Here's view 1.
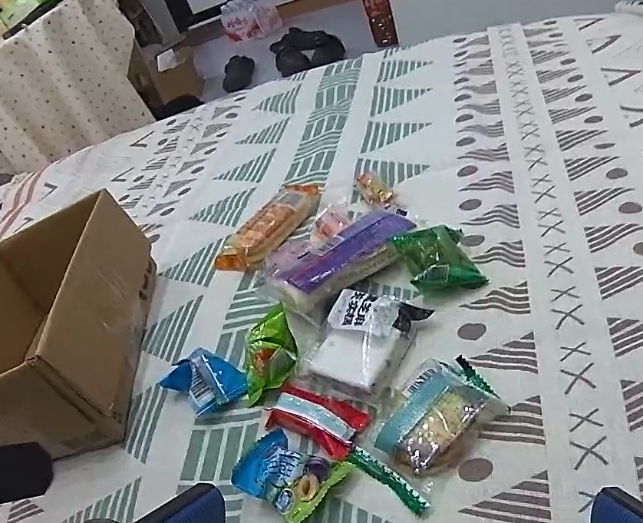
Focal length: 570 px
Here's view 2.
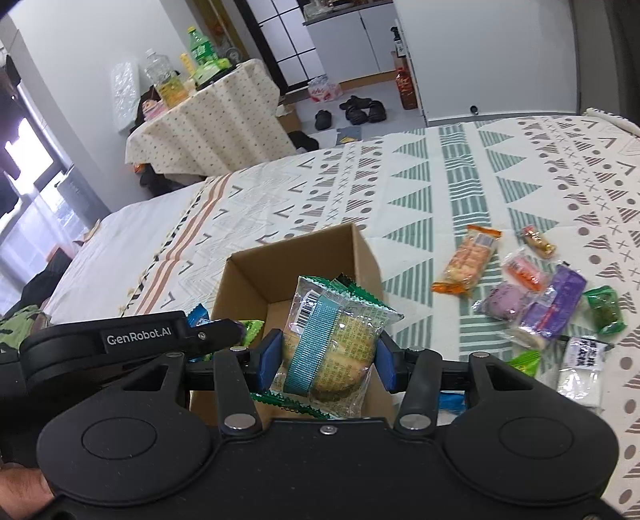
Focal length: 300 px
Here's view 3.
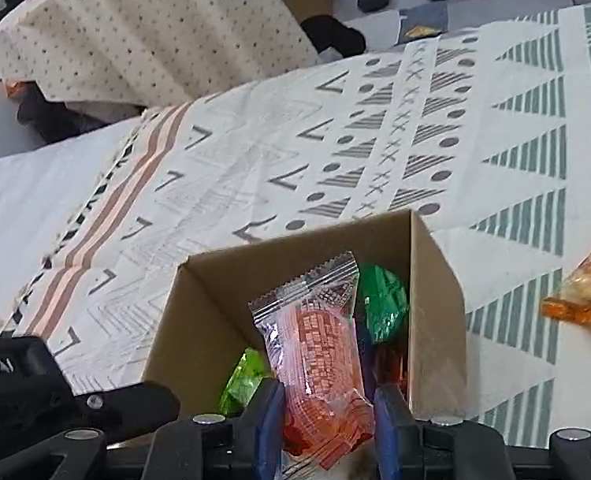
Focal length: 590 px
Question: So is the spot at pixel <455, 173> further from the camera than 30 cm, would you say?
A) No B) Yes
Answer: B

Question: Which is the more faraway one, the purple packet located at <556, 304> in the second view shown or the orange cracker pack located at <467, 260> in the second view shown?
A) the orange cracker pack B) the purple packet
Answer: A

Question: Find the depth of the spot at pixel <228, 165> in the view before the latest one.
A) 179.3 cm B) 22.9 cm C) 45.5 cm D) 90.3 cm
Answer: D

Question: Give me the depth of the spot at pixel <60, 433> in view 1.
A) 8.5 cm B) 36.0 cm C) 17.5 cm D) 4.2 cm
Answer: B

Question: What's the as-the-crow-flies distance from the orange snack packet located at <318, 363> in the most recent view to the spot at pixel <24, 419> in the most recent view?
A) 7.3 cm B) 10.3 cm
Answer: A

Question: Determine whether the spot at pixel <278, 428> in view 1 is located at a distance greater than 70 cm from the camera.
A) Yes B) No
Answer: B

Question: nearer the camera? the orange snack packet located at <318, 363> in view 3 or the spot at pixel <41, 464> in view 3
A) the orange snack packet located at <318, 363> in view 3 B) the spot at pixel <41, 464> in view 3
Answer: B

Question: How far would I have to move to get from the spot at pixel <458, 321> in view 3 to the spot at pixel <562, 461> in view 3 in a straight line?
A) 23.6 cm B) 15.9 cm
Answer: A

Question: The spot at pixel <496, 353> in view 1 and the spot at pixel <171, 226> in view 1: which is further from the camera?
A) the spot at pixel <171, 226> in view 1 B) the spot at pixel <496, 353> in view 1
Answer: A

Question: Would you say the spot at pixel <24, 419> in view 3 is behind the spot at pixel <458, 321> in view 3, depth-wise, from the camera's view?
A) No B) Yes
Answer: A

